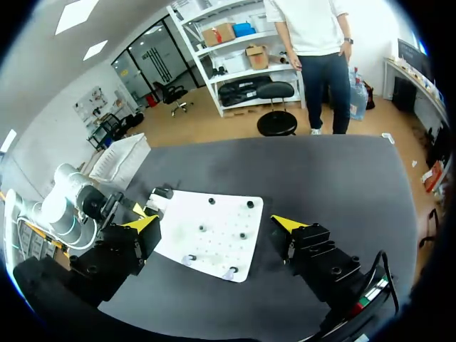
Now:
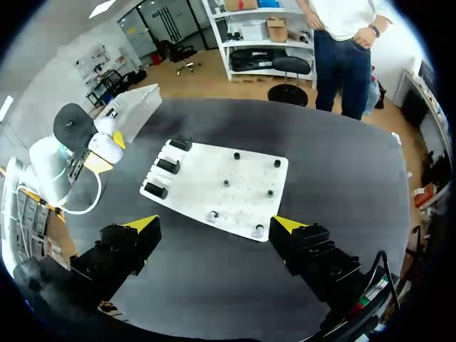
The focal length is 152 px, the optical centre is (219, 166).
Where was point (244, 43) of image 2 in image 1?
[229, 76]
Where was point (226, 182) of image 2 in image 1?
[201, 227]
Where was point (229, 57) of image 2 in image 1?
[217, 93]
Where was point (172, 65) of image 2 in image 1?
[166, 107]
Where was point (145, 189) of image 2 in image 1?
hidden
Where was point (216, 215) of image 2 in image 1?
[193, 258]
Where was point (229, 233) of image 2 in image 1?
[207, 274]
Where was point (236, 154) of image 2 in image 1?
[210, 200]
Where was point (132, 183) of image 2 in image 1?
hidden
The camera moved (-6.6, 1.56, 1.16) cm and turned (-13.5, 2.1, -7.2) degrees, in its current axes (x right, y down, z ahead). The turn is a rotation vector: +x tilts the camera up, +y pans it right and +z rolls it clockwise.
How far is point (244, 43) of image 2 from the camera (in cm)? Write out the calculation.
Same point in image 1: (229, 76)
Lens distortion: too large to triangulate
Depth by eye ≈ 130.5 cm
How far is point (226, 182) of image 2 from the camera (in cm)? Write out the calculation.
Same point in image 1: (201, 227)
Lens distortion: too large to triangulate
Depth by eye ≈ 26.9 cm
